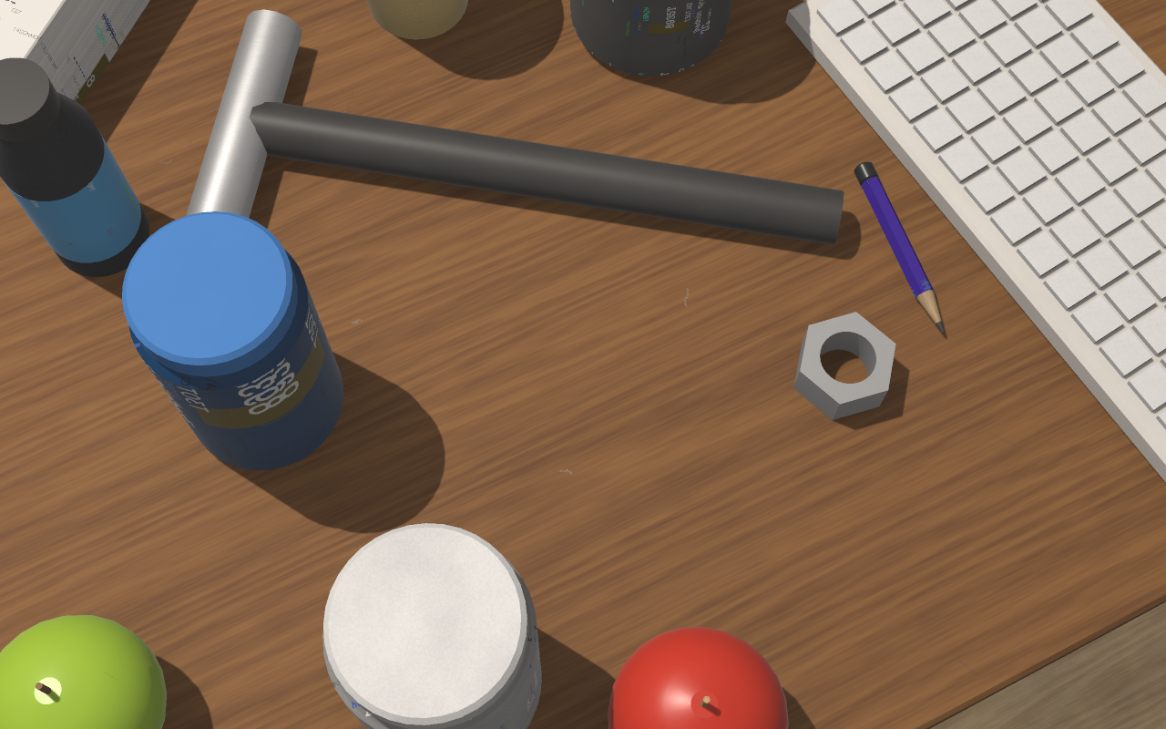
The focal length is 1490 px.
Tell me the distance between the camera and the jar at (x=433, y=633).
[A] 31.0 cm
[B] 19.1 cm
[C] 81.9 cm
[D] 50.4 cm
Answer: D
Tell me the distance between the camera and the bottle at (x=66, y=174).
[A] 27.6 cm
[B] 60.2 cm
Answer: B
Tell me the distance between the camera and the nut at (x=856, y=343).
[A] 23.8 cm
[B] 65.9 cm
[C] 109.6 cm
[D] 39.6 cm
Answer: B
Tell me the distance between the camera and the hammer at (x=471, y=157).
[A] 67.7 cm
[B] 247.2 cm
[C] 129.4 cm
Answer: A
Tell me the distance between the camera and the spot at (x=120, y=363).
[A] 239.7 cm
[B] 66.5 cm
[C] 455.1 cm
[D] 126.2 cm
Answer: B
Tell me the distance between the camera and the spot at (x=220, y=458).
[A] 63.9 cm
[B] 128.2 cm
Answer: A
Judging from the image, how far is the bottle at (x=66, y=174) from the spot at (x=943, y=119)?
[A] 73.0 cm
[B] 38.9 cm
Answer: B
